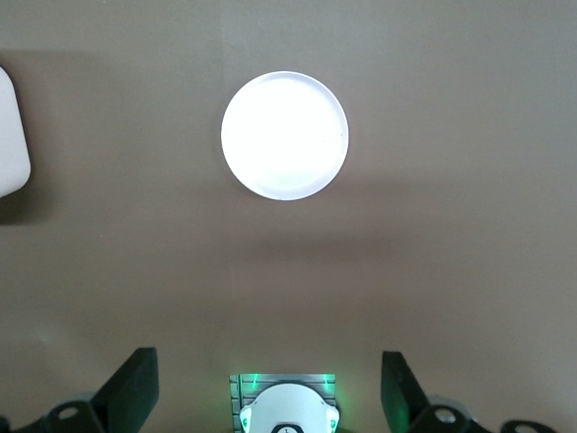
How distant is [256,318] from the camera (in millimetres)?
669

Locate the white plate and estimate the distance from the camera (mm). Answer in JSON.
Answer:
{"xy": [285, 136], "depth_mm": 573}

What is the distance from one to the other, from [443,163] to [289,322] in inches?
14.46

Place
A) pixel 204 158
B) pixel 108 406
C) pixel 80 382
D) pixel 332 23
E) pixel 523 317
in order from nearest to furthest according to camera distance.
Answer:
pixel 108 406 → pixel 332 23 → pixel 204 158 → pixel 523 317 → pixel 80 382

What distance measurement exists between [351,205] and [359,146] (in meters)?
0.093

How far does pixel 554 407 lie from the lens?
0.703m

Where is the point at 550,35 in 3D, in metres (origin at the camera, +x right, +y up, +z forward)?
(0.365, 0.252, 0.519)

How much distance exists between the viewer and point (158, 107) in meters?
0.570

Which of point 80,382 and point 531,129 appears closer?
point 531,129

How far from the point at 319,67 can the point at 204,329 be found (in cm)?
47.7

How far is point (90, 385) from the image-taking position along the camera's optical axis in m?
0.725

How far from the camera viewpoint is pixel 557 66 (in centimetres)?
53.0

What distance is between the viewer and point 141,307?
67.1 cm

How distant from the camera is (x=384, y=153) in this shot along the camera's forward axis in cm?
57.7

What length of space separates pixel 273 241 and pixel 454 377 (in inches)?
16.70

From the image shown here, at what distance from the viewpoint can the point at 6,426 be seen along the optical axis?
0.130 metres

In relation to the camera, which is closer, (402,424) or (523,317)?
(402,424)

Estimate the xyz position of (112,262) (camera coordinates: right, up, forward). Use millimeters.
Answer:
(-296, -78, 648)
